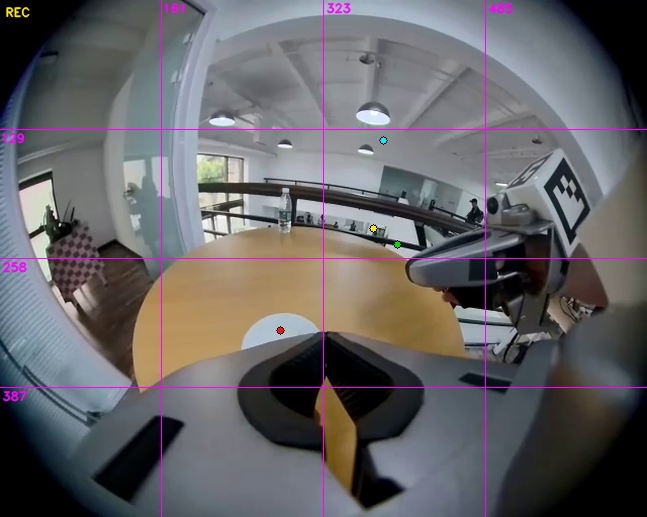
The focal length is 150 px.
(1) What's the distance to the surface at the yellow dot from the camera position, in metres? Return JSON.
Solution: {"result_m": 6.12}
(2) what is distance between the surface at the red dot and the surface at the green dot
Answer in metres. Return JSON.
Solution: {"result_m": 0.85}
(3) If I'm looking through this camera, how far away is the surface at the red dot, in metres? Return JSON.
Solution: {"result_m": 0.28}
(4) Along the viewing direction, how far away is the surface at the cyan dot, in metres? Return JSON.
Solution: {"result_m": 4.83}
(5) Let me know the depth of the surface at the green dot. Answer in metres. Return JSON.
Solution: {"result_m": 0.89}
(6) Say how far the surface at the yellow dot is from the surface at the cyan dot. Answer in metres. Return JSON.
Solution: {"result_m": 3.59}
